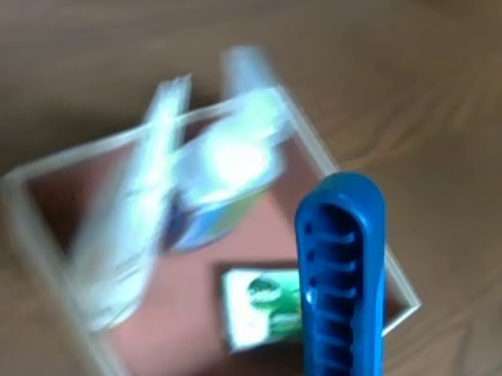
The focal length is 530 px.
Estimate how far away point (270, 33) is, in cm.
52.7
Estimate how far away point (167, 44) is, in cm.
46.9
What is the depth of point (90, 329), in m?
0.279
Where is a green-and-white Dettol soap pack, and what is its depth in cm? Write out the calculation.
Position in the image: (260, 291)
Edge pixels: (261, 270), (261, 344)
Apparent size = 344 - 270 = 74 px
Real size ≈ 5.4 cm
Distance = focal length * real size / apparent size = 530 * 5.4 / 74 = 38.7 cm
